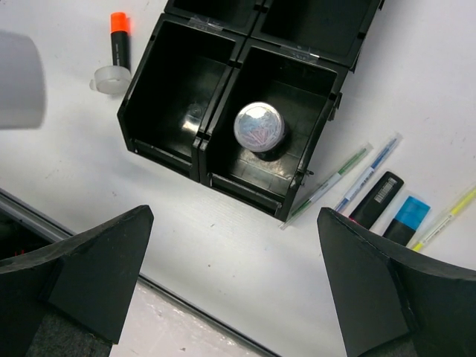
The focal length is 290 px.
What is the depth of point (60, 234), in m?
0.453
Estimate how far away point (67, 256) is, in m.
0.083
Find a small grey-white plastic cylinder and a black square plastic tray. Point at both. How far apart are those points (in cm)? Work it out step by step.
Small grey-white plastic cylinder: pixel (22, 79), depth ≈ 23.5 cm
Black square plastic tray: pixel (184, 71), depth ≈ 42.7 cm
Difference across the image ≈ 11.9 cm
Depth difference = 42.7 - 23.5 = 19.2 cm
Straight-line distance = sqrt(difference across the image^2 + depth difference^2) = sqrt(11.9^2 + 19.2^2) = 22.6 cm
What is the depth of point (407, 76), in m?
0.360
